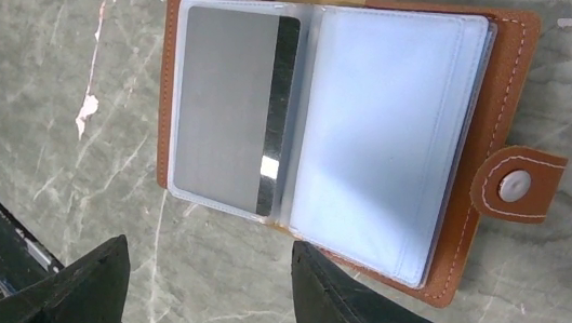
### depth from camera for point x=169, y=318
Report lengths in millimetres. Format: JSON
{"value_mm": 276}

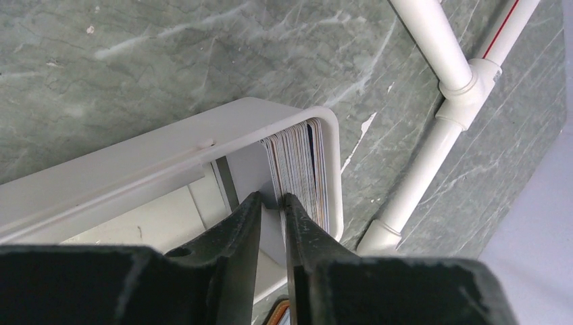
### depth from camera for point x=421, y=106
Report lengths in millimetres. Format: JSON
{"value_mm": 285}

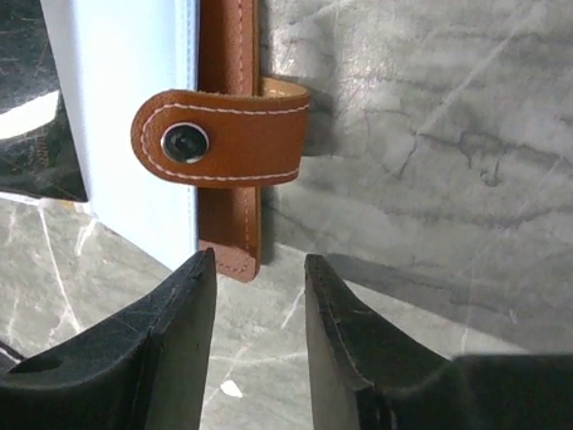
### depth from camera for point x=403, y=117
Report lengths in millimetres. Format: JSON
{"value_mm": 121}

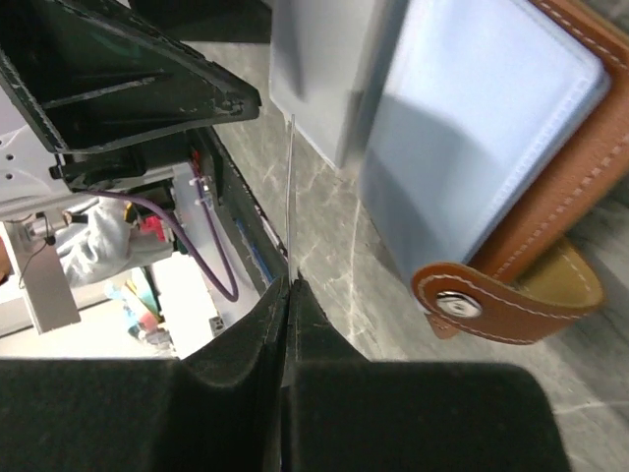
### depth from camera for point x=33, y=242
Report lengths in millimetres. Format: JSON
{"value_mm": 935}

